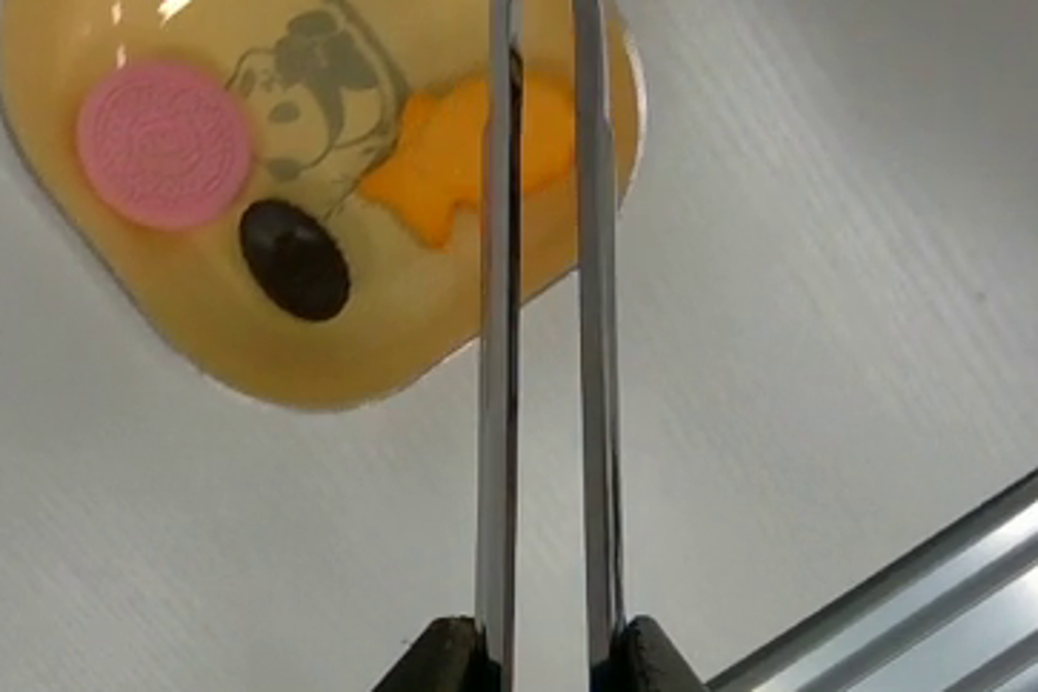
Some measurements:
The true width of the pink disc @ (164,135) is 1.7 inches.
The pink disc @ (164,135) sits 11.6 inches from the camera.
